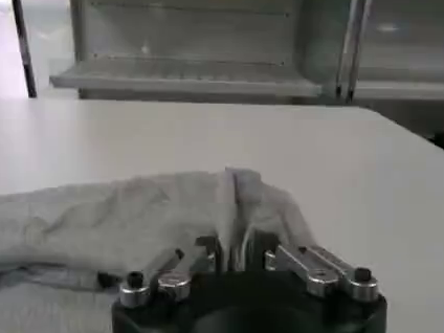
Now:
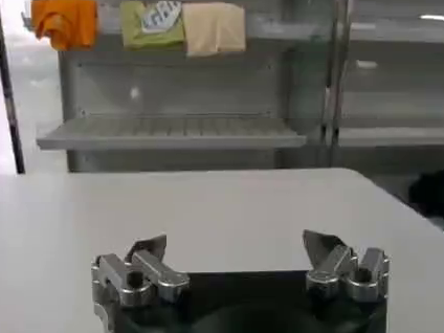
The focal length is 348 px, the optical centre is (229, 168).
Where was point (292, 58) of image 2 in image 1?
[311, 6]
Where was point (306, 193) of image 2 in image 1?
[322, 126]
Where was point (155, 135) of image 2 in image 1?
[168, 78]
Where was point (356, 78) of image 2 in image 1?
[378, 29]
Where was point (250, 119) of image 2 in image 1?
[265, 68]
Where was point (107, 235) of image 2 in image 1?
[126, 148]
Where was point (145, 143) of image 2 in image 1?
[158, 86]
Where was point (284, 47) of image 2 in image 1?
out of view
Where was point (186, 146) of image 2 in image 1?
[200, 90]
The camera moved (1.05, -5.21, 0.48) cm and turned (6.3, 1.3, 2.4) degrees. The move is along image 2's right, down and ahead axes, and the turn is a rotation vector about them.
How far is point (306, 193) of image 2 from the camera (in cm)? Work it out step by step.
Match in image 1: (322, 126)
Lens distortion: small
Corrected for the turn = (322, 126) rotated by (-6.3, -1.3, -2.4) degrees = (312, 161)
Disparity in y = 161 − 193 = -32 px
Pixels from centre = 161 − 168 = -7 px
Depth = (focal length × move down − pixels from centre × move ahead) ÷ disparity = (348 × (-5.21) − (-7) × 0.48) ÷ (-32) = (-1813.08 − (-3.36)) ÷ (-32) = -1809.72 ÷ (-32) = 56.6 cm
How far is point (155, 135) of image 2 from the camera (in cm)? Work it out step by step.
Match in image 1: (168, 78)
Lens distortion: small
Corrected for the turn = (168, 78) rotated by (-6.3, -1.3, -2.4) degrees = (158, 120)
Disparity in y = 120 − 135 = -15 px
Pixels from centre = 120 − 168 = -48 px
Depth = (focal length × move down − pixels from centre × move ahead) ÷ disparity = (348 × (-5.21) − (-48) × 0.48) ÷ (-15) = (-1813.08 − (-23.04)) ÷ (-15) = -1790.04 ÷ (-15) = 119.3 cm
